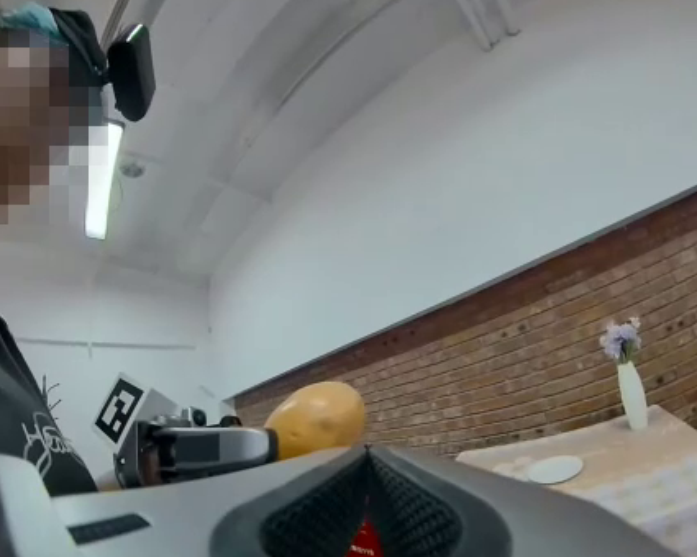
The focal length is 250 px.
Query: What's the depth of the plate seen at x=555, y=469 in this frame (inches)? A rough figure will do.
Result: 16 inches
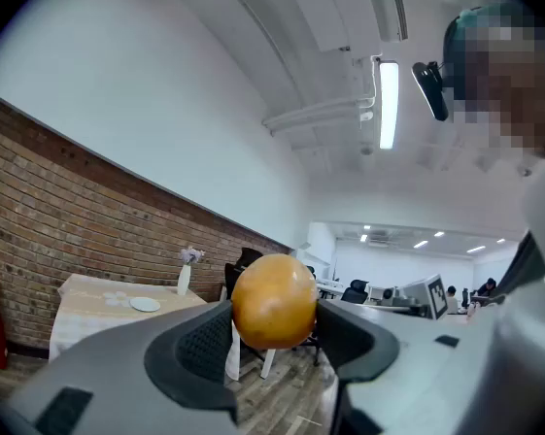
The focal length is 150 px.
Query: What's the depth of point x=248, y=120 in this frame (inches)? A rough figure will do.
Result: 62 inches
